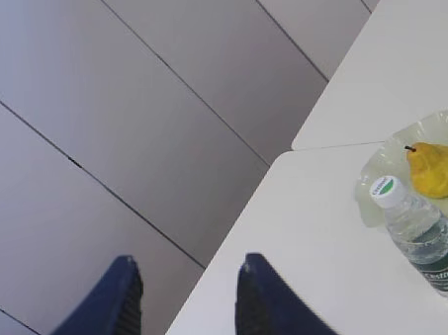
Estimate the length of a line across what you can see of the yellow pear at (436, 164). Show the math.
Real span ≈ 7.2 cm
Opposite edges: (436, 144), (436, 198)
Apparent span = 198 − 144 = 54 px
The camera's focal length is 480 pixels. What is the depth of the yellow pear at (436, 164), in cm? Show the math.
Depth = focal length × real span ÷ apparent span = 480 × 7.2 ÷ 54 = 64.0 cm
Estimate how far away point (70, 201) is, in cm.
134.0
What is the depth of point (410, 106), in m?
0.877
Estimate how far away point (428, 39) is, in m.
0.986
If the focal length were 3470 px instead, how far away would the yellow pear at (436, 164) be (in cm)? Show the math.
Depth = focal length × real span ÷ apparent span = 3470 × 7.2 ÷ 54 = 462.7 cm
